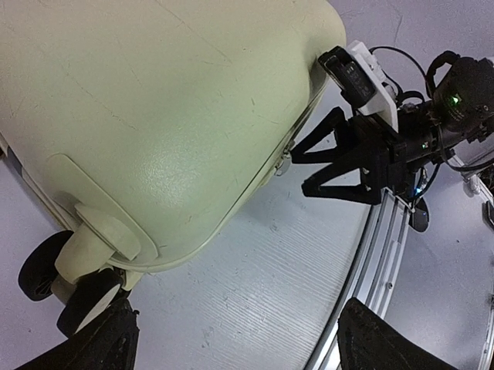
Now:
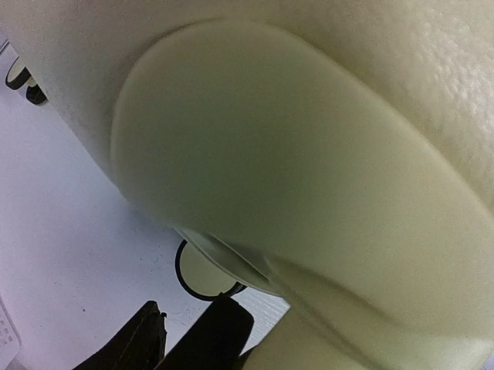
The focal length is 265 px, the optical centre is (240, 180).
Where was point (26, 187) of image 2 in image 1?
out of view
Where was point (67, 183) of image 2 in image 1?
[24, 229]
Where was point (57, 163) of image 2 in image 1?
[17, 214]
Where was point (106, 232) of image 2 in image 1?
hidden
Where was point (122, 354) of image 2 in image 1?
on the gripper
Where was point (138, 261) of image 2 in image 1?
hidden
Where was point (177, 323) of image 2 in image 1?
hidden
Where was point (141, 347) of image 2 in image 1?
on the gripper
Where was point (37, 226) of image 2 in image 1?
out of view
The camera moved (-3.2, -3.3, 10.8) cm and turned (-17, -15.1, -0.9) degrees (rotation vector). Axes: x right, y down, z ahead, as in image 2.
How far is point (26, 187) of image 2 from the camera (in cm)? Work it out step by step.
In image 1: out of view, so can't triangulate
Estimated depth: about 23.4 cm
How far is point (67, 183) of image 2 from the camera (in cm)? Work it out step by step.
In image 1: (24, 229)
Lens distortion: too large to triangulate
Estimated depth: about 23.6 cm
